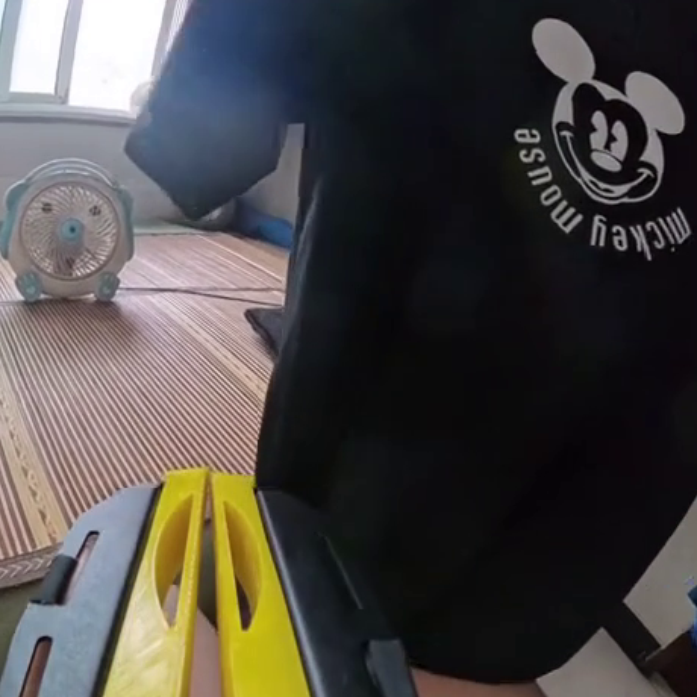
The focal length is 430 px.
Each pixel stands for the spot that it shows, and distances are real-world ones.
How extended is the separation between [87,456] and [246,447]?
27.4 centimetres

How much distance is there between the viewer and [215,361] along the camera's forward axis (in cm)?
95.2

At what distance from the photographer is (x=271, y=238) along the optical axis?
2.341 m

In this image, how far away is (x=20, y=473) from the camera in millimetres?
457

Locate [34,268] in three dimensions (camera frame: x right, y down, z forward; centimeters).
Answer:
(-76.6, -26.4, 91.5)

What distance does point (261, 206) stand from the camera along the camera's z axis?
263.3 centimetres

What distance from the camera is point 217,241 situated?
2.093 m

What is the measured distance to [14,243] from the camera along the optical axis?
86.8 cm

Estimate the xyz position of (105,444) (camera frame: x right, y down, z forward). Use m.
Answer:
(-0.376, 0.135, 0.581)

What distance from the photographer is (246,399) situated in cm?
85.4

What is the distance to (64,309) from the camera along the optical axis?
958mm

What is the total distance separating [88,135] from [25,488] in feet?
7.112

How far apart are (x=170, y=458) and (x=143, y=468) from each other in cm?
5.2

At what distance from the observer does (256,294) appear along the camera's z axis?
148.5 centimetres

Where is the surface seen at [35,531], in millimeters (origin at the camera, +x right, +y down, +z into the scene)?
(-383, 207, 393)

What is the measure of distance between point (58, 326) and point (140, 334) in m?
0.199
